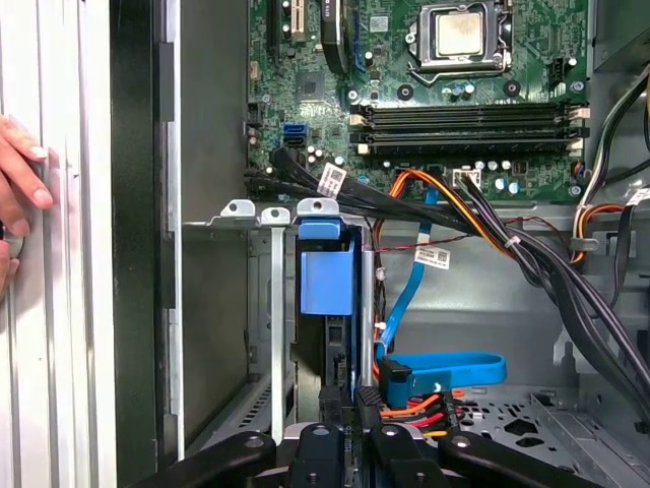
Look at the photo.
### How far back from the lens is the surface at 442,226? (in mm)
252 millimetres

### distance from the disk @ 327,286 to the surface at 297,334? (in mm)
26 millimetres

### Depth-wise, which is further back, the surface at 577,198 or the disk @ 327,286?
the surface at 577,198

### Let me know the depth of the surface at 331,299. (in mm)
168 millimetres

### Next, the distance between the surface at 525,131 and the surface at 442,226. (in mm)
99 millimetres

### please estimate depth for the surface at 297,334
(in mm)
175 millimetres

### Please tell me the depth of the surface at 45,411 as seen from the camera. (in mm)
371 millimetres

